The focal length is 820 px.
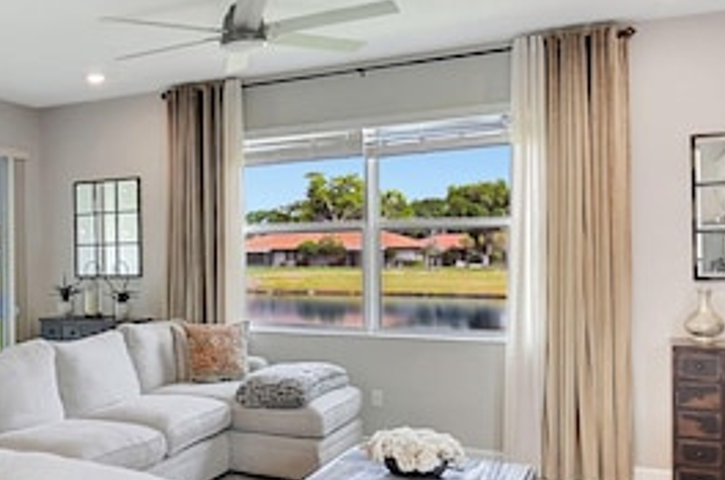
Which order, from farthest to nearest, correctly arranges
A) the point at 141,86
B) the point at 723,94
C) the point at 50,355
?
the point at 141,86, the point at 723,94, the point at 50,355

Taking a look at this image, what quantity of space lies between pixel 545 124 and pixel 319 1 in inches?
72.4

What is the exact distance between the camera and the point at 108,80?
20.4 ft

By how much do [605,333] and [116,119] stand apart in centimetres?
419

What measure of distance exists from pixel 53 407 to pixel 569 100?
3709 millimetres

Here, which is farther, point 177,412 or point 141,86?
point 141,86

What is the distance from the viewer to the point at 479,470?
161 inches

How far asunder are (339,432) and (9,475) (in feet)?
8.68

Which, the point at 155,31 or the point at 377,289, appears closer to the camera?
the point at 155,31

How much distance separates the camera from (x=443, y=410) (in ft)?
19.7

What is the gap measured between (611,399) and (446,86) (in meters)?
2.32

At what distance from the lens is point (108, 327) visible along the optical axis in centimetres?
644

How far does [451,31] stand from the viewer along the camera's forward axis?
550 cm

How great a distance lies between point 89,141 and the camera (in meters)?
7.00

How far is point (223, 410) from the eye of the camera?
516 centimetres

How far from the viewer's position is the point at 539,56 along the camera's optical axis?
5.66 metres

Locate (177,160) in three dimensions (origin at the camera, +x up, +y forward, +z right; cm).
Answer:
(66, 655, -153)

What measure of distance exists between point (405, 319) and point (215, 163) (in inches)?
75.2

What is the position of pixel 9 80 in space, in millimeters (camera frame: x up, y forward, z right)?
(1260, 5993, -2752)

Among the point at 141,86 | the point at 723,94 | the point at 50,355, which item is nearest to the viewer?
the point at 50,355

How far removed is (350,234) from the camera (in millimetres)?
6460

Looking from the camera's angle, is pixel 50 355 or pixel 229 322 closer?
pixel 50 355

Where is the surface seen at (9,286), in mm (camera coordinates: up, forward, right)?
(-411, 6788, -3139)
